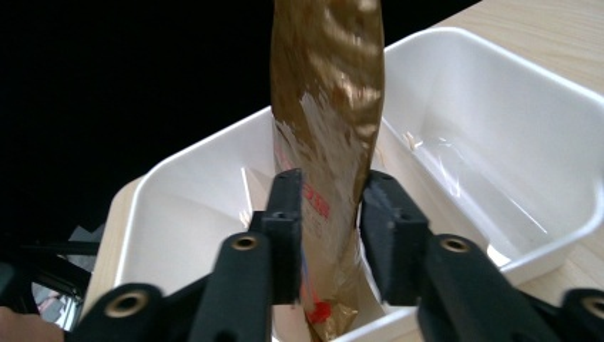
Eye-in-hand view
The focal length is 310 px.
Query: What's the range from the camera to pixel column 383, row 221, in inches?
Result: 3 in
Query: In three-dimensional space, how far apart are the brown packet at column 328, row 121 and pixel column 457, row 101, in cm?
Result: 18 cm
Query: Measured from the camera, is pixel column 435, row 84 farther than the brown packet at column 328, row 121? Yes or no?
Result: yes
